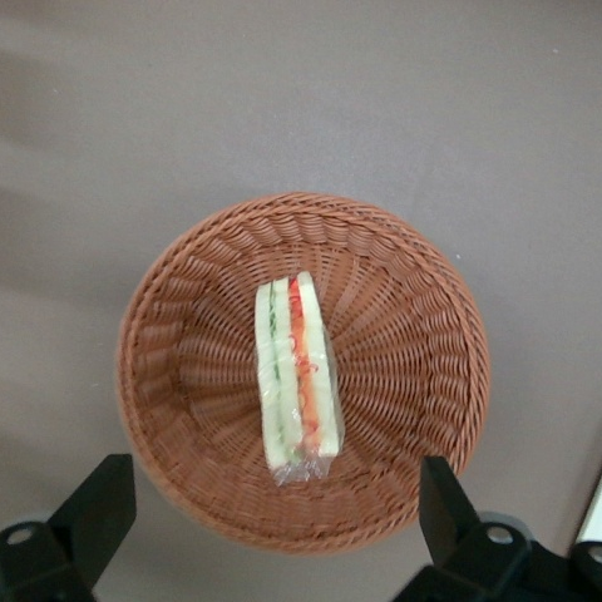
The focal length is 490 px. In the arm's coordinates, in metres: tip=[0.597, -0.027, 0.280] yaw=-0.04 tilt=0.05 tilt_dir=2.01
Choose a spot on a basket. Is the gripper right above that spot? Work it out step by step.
Basket: at (398, 307)
Spot straight below the gripper: (304, 351)
Offset right in the image ≈ 0.076 m
Offset up in the image ≈ 0.021 m
Image right, in the arm's axes = (cos(yaw), sin(yaw)) = (cos(-0.04), sin(-0.04)) = (0.999, -0.040)
Image up, in the arm's axes = (-sin(yaw), cos(yaw)) = (0.040, 0.999)
Move = offset right * image right + offset up * image up = 0.076 * (0.999, -0.040) + 0.021 * (0.040, 0.999) = (0.077, 0.018) m
New position = tip + move = (0.597, -0.027) + (0.077, 0.018) = (0.674, -0.009) m
Distance to move = sqrt(0.077^2 + 0.018^2) = 0.079 m
Lined up (within 0.02 m)? 0.079 >= 0.02, so no
